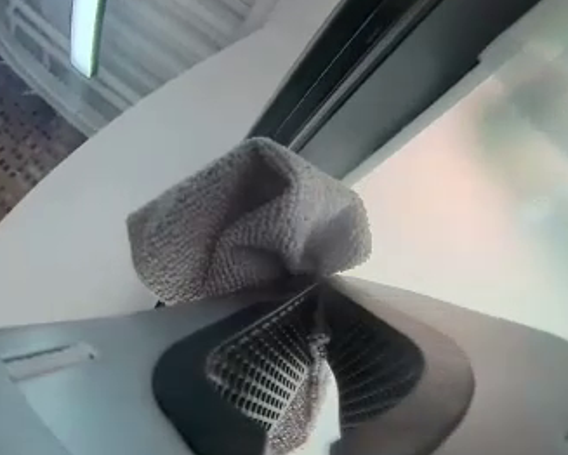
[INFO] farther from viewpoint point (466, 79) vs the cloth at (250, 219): Point (466, 79).
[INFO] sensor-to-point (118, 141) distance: 478 mm.
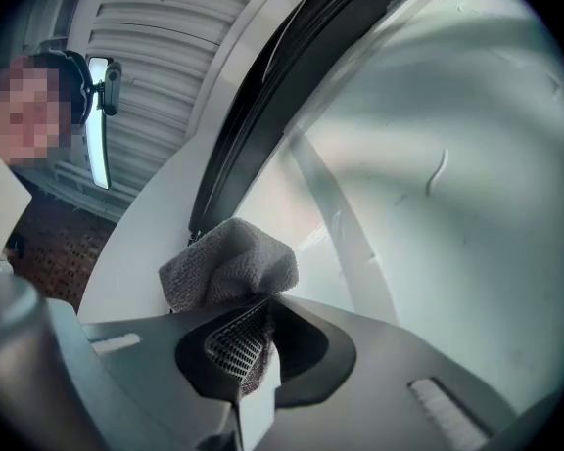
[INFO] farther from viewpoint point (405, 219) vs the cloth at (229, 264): The cloth at (229, 264).
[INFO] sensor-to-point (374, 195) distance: 88 mm.
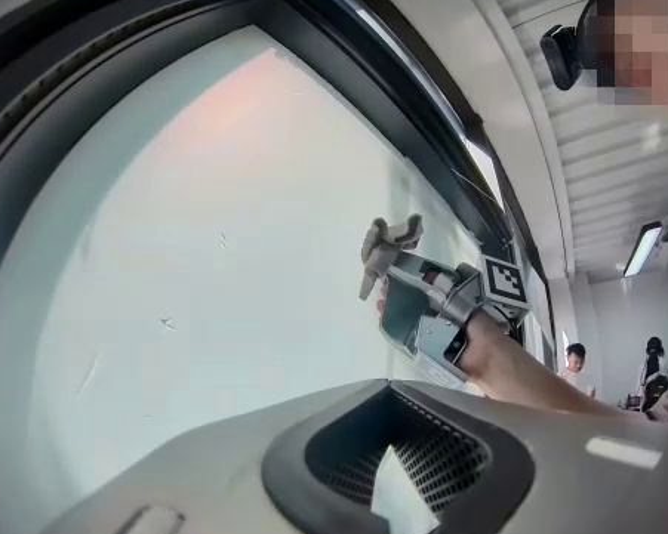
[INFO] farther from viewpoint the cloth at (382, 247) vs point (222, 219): The cloth at (382, 247).
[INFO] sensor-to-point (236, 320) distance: 195 mm.
